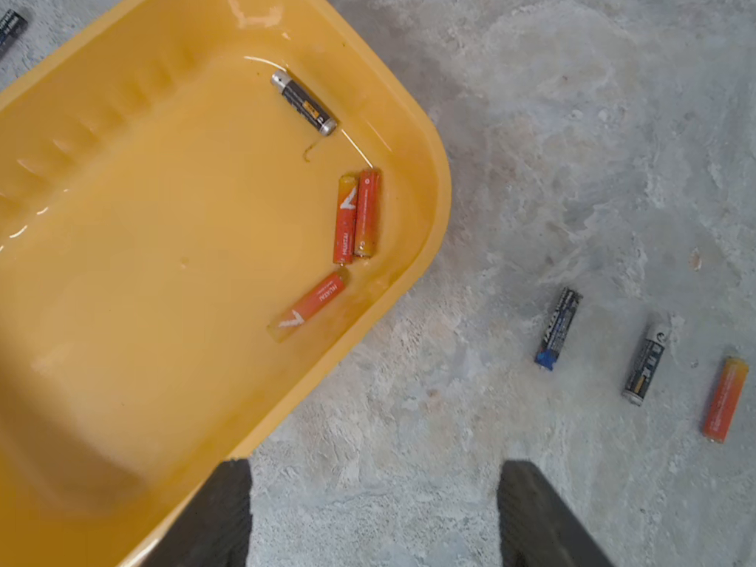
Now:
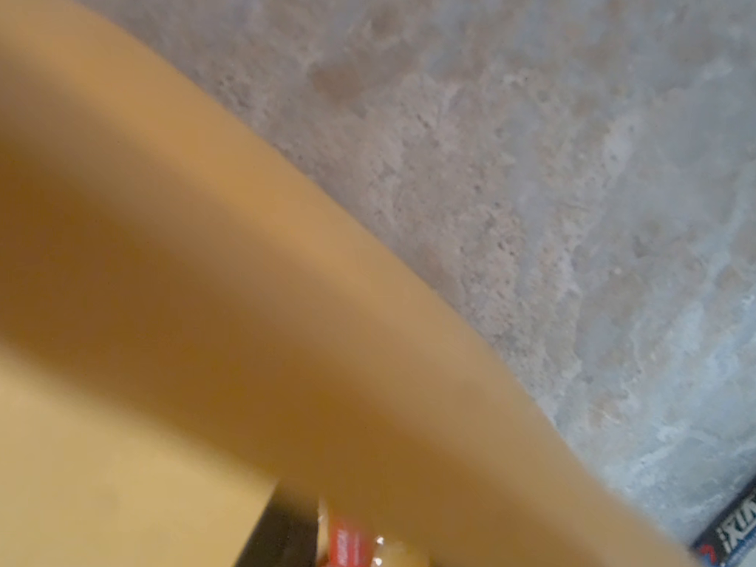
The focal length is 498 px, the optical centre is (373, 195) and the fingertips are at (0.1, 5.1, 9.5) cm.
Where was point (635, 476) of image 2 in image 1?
[482, 284]
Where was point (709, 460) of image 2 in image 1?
[523, 285]
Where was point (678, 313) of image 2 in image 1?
[477, 188]
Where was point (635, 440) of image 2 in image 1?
[475, 258]
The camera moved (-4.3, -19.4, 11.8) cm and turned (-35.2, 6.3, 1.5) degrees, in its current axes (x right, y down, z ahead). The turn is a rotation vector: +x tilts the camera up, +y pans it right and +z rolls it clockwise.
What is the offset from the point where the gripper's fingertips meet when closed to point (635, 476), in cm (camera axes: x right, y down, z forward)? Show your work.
In image 1: (482, 284)
Lens distortion: small
Without the rotation = (482, 284) rotated by (35.2, -6.3, -1.5) degrees = (429, -39)
Shift in y = -39 − 476 = -515 px
Pixels from centre = -39 − 195 = -234 px
Depth = (focal length × move down − pixels from centre × move ahead) / shift = (498 × (-19.4) − (-234) × 11.8) / (-515) = (-9661.2 − (-2761.2)) / (-515) = -6900 / (-515) = 13.4 cm
Right of the camera ≈ 7.1 cm
Down from the camera ≈ 7.0 cm
Offset = (right, down, depth) − fingertips = (7.1, 7.0, 13.4) − (0.1, 5.1, 9.5) = (7.0, 1.9, 3.9) cm
Between the fingers? no
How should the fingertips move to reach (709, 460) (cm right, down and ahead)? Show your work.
In image 1: (523, 285)
Lens distortion: small
Without the rotation = (523, 285) rotated by (35.2, -6.3, -1.5) degrees = (472, -39)
Shift in y = -39 − 460 = -499 px
Pixels from centre = -39 − 195 = -234 px
Depth = (focal length × move down − pixels from centre × move ahead) / shift = (498 × (-19.4) − (-234) × 11.8) / (-499) = (-9661.2 − (-2761.2)) / (-499) = -6900 / (-499) = 13.8 cm
Right of the camera ≈ 9.3 cm
Down from the camera ≈ 6.8 cm
Offset = (right, down, depth) − fingertips = (9.3, 6.8, 13.8) − (0.1, 5.1, 9.5) = (9.2, 1.7, 4.3) cm
Between the fingers? no
